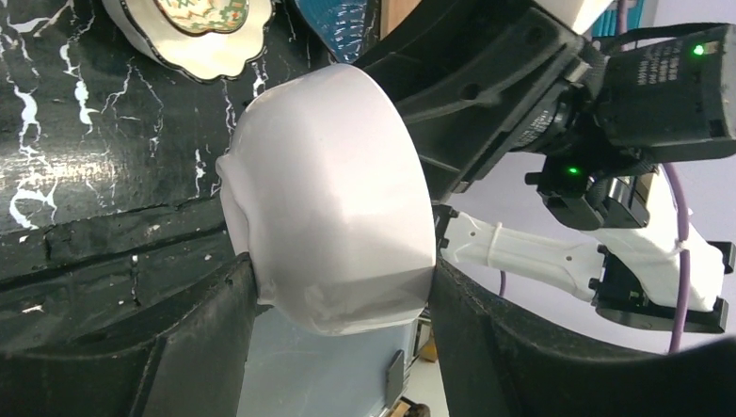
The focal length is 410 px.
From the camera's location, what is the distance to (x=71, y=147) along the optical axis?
269 mm

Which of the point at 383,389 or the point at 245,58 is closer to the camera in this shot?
the point at 245,58

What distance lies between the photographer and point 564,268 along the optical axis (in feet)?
1.660

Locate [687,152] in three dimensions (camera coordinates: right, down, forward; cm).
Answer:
(17.9, -3.2, 23.5)

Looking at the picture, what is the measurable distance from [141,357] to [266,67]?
0.397 m

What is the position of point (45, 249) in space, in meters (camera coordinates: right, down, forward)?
(-0.226, 0.029, 0.271)

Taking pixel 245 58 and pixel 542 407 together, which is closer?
pixel 542 407

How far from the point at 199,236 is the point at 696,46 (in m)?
0.388

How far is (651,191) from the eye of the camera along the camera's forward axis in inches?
12.73

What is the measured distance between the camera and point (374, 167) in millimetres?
122

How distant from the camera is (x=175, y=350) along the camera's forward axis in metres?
0.075

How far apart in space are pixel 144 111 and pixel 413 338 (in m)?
0.894

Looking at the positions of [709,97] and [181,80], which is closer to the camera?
[709,97]

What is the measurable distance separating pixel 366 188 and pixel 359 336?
682 millimetres

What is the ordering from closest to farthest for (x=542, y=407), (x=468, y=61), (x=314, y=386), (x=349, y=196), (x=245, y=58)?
(x=542, y=407) → (x=349, y=196) → (x=468, y=61) → (x=245, y=58) → (x=314, y=386)

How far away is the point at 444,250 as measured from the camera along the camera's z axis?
564 mm

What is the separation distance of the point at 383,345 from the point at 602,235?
610mm

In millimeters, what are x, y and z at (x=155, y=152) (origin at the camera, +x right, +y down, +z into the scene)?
(-175, -47, 326)

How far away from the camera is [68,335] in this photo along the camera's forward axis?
0.293 m

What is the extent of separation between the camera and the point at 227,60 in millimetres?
315

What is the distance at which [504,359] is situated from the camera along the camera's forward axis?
7.7 cm

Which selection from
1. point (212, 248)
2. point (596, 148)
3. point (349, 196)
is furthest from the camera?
point (212, 248)

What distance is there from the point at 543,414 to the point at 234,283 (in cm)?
8.3
